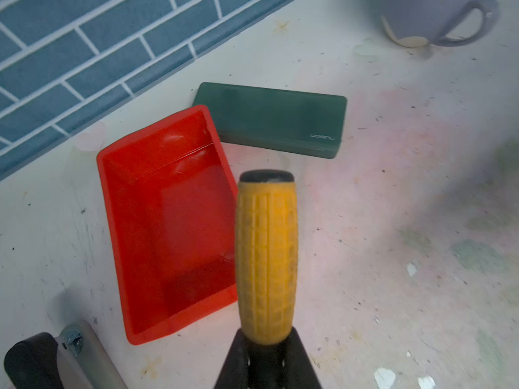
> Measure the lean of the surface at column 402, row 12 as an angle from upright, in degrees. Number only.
6
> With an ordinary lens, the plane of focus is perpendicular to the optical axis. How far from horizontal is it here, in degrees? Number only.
22
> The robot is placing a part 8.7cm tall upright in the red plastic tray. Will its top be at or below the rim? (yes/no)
No.
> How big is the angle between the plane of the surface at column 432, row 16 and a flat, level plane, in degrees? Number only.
83
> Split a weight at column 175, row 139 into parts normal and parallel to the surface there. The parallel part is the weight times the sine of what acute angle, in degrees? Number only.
85
